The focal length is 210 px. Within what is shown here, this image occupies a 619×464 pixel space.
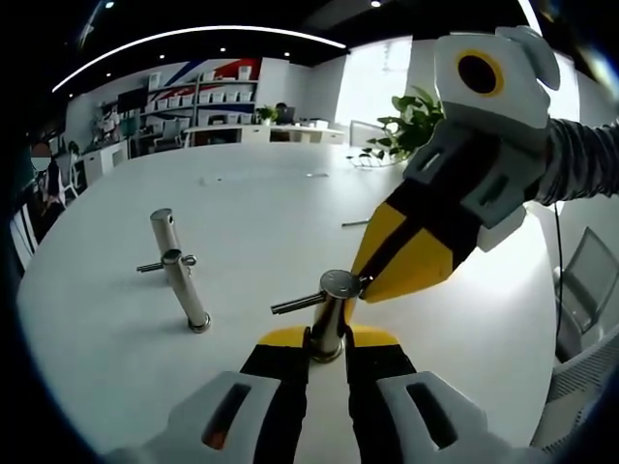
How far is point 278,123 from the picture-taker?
3176 mm

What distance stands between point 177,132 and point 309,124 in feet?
9.982

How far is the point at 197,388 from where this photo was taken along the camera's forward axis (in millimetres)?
82

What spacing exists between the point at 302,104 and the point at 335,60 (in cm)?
158.1

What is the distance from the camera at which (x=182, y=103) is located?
3153 mm

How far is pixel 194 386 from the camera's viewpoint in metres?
0.082

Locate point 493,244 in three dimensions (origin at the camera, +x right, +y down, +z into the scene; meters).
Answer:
(0.086, 0.004, 0.076)

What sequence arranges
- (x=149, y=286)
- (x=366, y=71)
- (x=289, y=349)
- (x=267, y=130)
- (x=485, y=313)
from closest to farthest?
(x=289, y=349)
(x=149, y=286)
(x=485, y=313)
(x=267, y=130)
(x=366, y=71)

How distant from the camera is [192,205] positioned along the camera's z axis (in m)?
0.273

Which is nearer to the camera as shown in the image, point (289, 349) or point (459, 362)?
point (289, 349)

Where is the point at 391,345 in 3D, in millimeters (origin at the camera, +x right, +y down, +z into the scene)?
(31, 49, 79)

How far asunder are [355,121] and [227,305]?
1.694 meters

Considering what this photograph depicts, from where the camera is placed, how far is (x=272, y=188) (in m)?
0.366

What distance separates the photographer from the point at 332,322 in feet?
0.323

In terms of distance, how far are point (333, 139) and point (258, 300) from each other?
3431 millimetres

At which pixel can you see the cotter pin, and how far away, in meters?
[295, 304], 0.088 meters

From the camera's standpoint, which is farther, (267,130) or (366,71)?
(366,71)

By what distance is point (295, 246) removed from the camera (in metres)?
0.225
